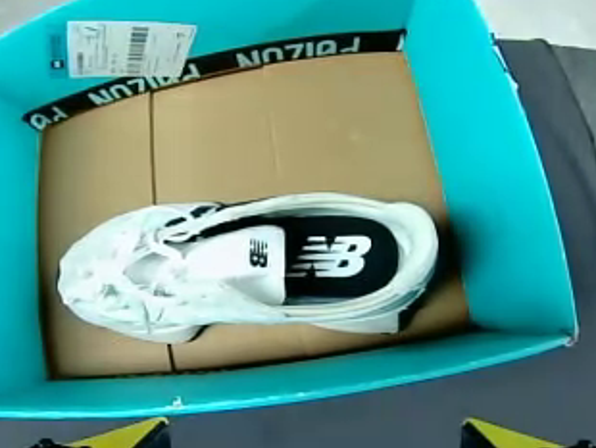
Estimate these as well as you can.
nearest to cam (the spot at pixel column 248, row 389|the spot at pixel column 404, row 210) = the spot at pixel column 248, row 389
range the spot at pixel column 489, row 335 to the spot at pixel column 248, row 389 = 6.3 inches
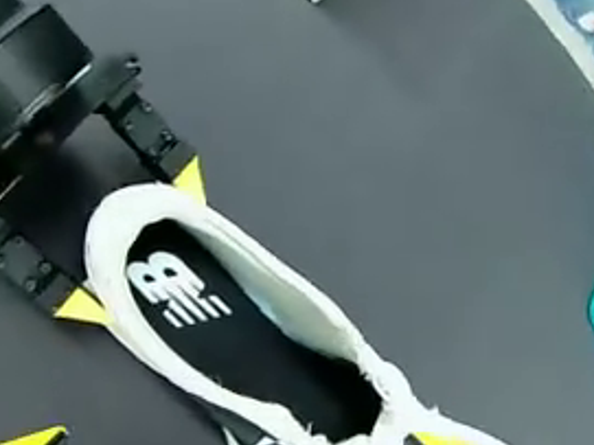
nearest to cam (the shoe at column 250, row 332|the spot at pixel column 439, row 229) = the shoe at column 250, row 332
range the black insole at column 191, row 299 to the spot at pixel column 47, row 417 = 4.8 inches
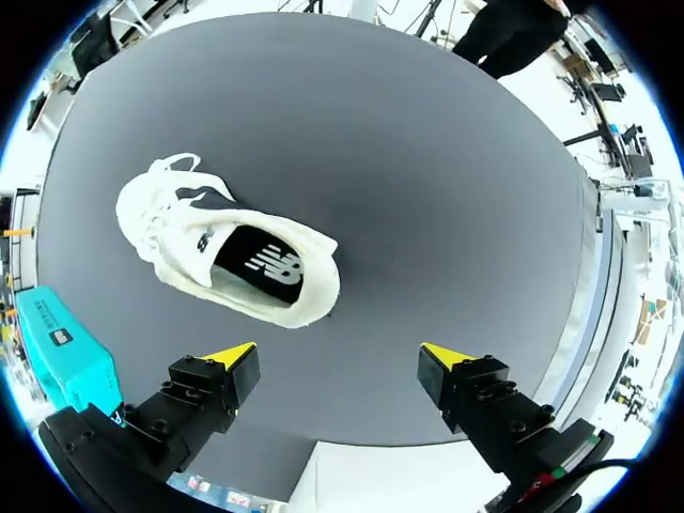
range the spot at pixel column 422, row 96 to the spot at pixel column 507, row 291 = 12.0 inches
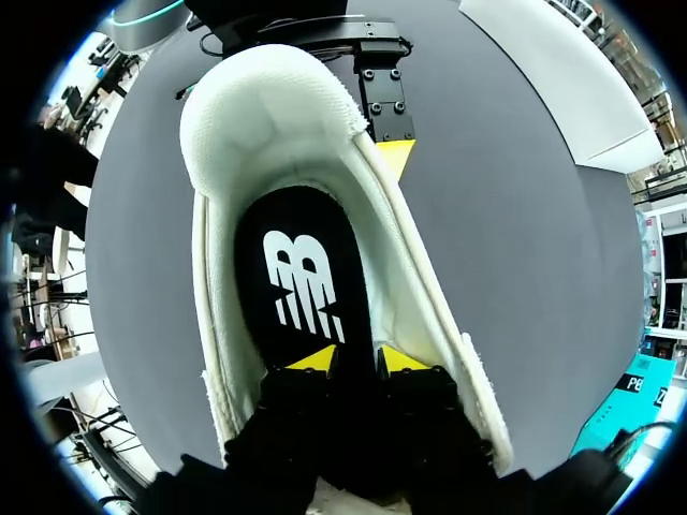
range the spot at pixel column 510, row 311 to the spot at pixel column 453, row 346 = 4.2 inches
